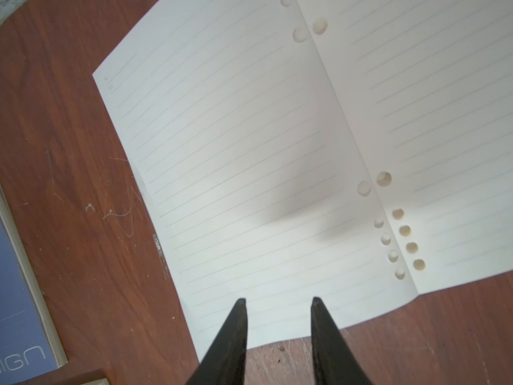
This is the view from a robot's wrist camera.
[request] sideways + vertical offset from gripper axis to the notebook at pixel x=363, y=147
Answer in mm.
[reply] 45 millimeters right; 53 millimeters up
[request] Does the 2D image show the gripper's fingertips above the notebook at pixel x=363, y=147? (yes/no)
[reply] no
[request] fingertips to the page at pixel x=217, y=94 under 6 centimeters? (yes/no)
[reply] no
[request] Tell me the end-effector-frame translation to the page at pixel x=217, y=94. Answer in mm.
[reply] 44 millimeters left; 77 millimeters up; 87 millimeters forward
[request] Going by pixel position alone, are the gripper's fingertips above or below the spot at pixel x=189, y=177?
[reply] below
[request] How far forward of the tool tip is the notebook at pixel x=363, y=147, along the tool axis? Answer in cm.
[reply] 5.9 centimeters
